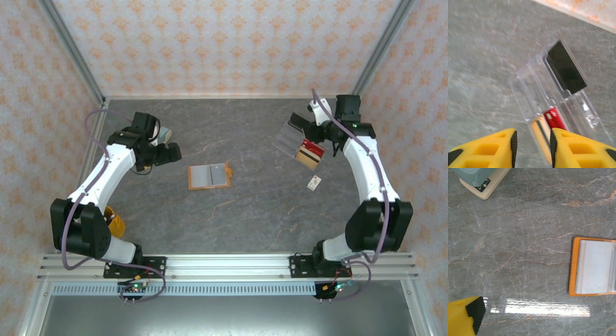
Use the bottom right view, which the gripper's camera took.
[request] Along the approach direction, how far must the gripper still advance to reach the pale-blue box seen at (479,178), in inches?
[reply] The pale-blue box seen at (479,178) is 4.0 inches ahead.
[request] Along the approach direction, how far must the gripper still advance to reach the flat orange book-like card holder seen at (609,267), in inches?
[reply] The flat orange book-like card holder seen at (609,267) is 5.7 inches ahead.
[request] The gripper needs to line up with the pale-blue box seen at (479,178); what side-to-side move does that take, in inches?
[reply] About 3.1 inches to the left.
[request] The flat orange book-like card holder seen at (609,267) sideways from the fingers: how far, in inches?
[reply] Approximately 4.1 inches to the right.
